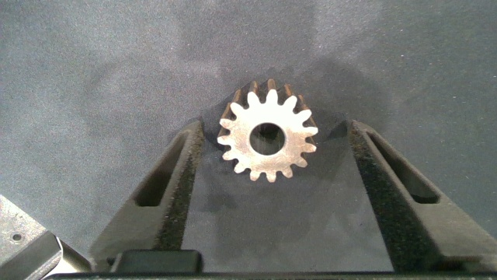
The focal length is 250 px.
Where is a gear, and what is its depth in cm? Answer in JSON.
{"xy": [249, 113], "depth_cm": 9.8}
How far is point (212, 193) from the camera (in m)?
0.147
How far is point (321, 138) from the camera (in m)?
0.130
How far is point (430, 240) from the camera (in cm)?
6.5
